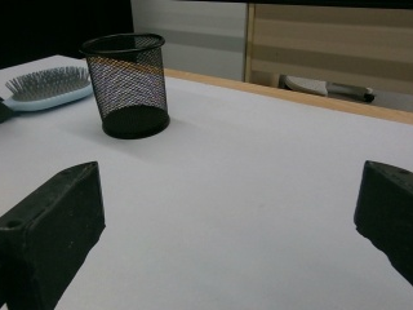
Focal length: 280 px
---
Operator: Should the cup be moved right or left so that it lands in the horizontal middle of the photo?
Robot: Right
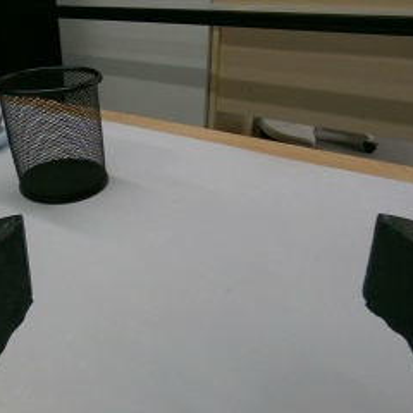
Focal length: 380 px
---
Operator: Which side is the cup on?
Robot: Left
